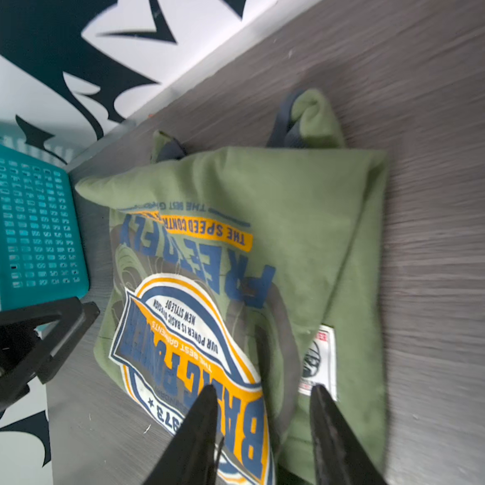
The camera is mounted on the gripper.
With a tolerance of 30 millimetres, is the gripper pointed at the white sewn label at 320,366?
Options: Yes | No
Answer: No
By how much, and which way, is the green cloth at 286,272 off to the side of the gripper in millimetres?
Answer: Right 12 millimetres
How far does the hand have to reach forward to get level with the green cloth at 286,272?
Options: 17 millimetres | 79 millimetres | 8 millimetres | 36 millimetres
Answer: 79 millimetres
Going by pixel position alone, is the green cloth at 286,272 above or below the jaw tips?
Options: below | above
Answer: above
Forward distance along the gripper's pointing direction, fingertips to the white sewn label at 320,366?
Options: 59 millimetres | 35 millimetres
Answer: 59 millimetres
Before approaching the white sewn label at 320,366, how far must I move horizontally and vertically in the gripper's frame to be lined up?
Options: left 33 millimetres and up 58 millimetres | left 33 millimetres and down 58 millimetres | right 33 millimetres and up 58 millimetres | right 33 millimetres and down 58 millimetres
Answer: right 33 millimetres and down 58 millimetres
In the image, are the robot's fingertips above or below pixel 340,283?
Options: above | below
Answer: below
